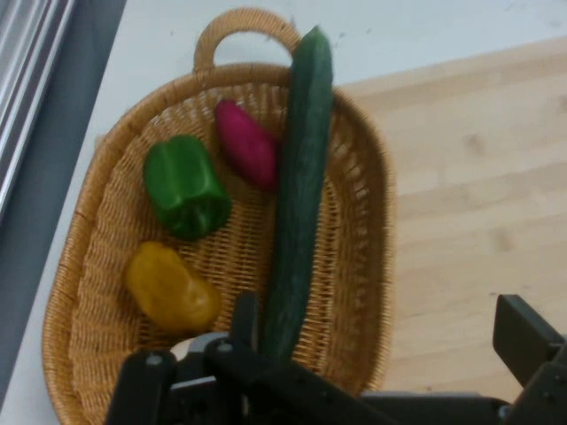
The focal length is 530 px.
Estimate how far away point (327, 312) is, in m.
0.452
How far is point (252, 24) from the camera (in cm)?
45.2
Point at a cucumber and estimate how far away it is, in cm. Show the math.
Location: (310, 101)
Edges: (278, 192), (321, 197)
Size in the image = √((321 − 278)² + (197 − 192)²) = 43 px
Real size ≈ 3.5 cm
Distance from the camera = focal length × real size / size in the image = 530 × 3.5 / 43 = 43.1 cm
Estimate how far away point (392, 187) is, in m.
0.417
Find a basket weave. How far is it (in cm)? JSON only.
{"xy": [95, 325], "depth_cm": 45.2}
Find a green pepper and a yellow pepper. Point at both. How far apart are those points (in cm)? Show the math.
Green pepper: pixel (191, 203), depth ≈ 45.0 cm
Yellow pepper: pixel (180, 301), depth ≈ 42.4 cm
Difference across the image ≈ 7.8 cm
Depth difference = 45.0 − 42.4 = 2.6 cm
Distance = √(difference across the image² + depth difference²) = √(7.8² + 2.6²) = 8.2 cm
